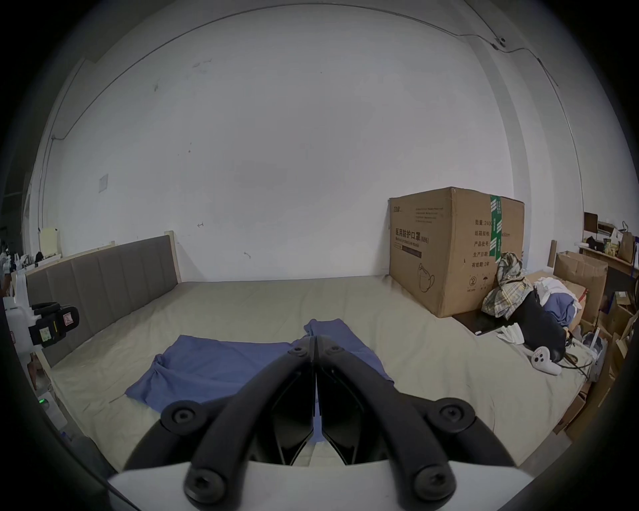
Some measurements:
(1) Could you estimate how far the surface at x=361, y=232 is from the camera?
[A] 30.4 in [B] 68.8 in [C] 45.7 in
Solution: C
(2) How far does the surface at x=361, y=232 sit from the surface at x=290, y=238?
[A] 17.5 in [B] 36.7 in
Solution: A
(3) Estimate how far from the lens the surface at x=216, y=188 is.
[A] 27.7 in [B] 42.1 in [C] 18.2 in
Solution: B
